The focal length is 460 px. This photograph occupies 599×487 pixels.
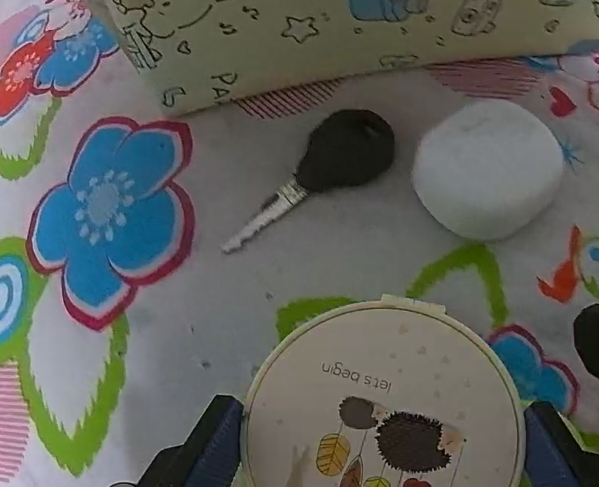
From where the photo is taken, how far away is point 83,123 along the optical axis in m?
0.203

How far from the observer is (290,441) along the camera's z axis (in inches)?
4.27

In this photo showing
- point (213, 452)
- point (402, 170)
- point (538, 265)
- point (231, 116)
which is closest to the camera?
point (213, 452)

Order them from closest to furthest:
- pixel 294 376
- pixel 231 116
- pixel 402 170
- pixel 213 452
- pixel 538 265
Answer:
1. pixel 213 452
2. pixel 294 376
3. pixel 538 265
4. pixel 402 170
5. pixel 231 116

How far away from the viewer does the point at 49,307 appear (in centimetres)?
16.7

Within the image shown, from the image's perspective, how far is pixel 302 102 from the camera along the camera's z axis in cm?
18.4

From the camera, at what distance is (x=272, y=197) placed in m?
0.166

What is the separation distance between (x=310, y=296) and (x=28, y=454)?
129mm

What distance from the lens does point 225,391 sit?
14.2cm

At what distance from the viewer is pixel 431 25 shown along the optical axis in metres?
0.155

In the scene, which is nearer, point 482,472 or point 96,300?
point 482,472

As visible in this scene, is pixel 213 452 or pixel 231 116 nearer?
pixel 213 452

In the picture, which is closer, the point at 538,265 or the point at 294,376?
the point at 294,376

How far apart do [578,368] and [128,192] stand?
0.179m

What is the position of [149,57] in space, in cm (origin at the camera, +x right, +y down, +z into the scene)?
(-5.7, -6.9, 15.5)

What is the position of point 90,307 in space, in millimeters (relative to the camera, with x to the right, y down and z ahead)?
(-81, 22, 163)

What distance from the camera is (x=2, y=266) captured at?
180mm

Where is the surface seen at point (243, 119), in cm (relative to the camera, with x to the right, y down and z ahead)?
(-2.4, -5.1, 18.6)

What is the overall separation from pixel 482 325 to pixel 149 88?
0.500 feet

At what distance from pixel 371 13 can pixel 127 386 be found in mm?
155

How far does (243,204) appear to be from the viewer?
16.9 cm

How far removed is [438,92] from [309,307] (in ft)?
0.334
